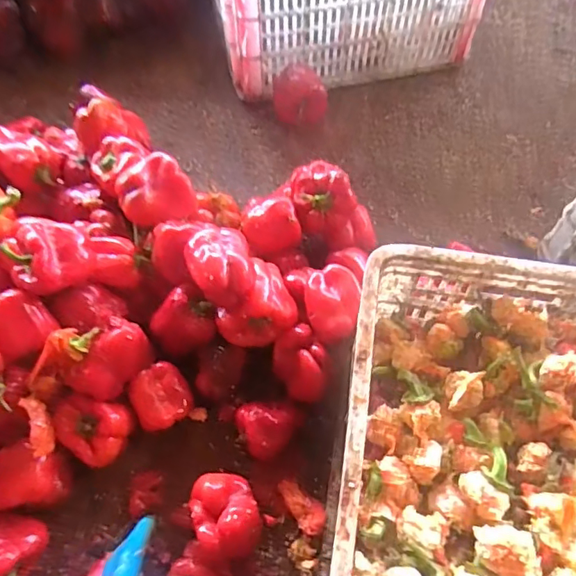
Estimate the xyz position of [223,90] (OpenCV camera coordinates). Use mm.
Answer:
(-133, -405, 1089)

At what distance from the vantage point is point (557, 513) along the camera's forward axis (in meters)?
0.473

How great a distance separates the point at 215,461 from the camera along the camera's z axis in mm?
723

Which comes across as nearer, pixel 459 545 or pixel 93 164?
pixel 459 545

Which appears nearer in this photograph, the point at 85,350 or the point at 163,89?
the point at 85,350

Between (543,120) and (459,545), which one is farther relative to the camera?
(543,120)

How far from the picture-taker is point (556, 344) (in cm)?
60.6

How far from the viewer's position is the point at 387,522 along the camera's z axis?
1.607 feet

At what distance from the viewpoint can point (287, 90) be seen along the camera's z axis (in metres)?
1.008

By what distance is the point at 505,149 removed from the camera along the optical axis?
1.005 m

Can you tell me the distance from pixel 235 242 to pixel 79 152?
40.5 cm

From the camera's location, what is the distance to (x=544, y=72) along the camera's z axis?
1108 mm

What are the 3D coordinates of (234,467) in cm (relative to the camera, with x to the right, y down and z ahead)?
(-7.3, 24.6, 71.7)

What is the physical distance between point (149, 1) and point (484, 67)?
71.8 cm

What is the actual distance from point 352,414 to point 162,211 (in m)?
0.440

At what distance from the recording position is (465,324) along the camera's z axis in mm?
596

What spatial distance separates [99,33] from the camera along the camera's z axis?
113.0cm

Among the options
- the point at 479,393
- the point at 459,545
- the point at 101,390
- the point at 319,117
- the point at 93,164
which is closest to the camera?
the point at 459,545

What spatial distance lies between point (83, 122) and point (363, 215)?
0.479m

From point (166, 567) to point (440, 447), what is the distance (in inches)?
15.09

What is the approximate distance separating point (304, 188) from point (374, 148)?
282 mm

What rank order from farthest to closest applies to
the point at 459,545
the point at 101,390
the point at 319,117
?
1. the point at 319,117
2. the point at 101,390
3. the point at 459,545

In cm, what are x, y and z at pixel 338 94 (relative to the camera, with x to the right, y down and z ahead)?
(10.2, -39.4, 108.2)
